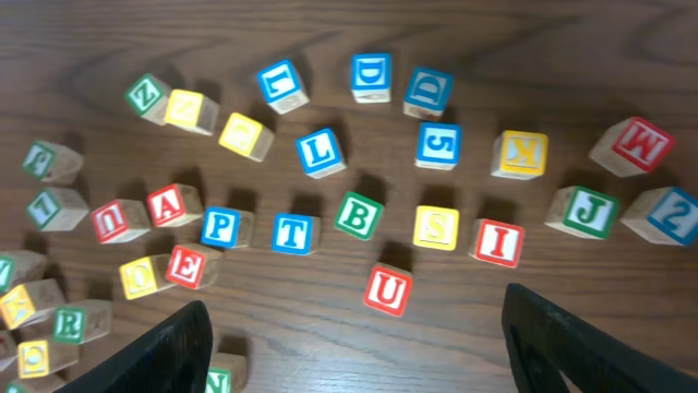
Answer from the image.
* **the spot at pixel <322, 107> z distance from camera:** 31.7 cm
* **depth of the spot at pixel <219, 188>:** 32.6 cm
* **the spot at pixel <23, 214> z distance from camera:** 35.9 cm
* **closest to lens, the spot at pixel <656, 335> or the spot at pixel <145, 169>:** the spot at pixel <656, 335>
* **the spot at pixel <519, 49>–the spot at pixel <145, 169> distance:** 35.5 cm
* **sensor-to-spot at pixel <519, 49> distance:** 29.3 cm
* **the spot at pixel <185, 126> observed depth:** 30.4 cm
